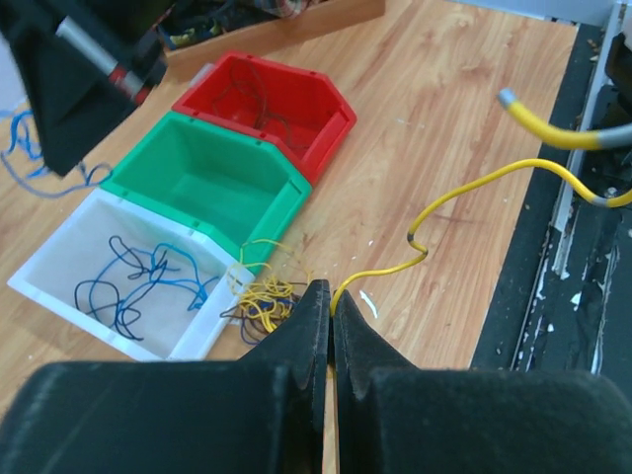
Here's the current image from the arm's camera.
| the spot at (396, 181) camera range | 51.0 cm |
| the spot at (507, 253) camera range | 44.9 cm |
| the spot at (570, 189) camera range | 48.1 cm |
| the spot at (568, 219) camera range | 46.1 cm |
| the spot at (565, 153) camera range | 50.9 cm |
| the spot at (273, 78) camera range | 53.2 cm |
